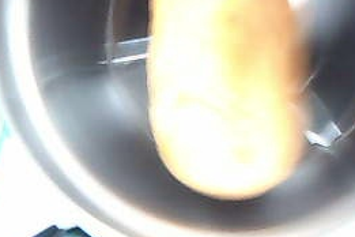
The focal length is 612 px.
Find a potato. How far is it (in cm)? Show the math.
Location: (223, 66)
Opposite edges: (146, 53), (302, 49)
Span in pixels = √((302 - 146)² + (53 - 49)²) = 156 px
Physical span ≈ 5.1 cm
Distance = focal length · physical span / span in pixels = 612 · 5.1 / 156 = 20.0 cm
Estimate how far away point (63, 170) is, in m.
0.196
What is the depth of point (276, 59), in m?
0.195
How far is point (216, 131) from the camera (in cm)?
18.9
